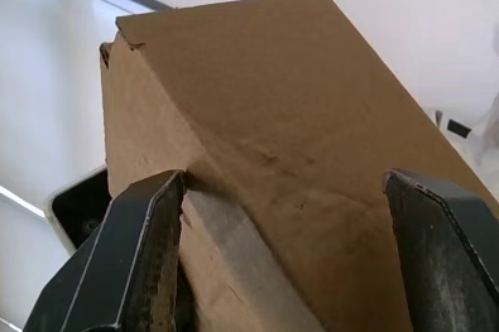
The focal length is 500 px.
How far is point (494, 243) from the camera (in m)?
0.067
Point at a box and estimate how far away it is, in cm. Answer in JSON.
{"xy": [281, 134], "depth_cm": 10.9}
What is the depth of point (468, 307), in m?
0.066
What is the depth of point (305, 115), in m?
0.115
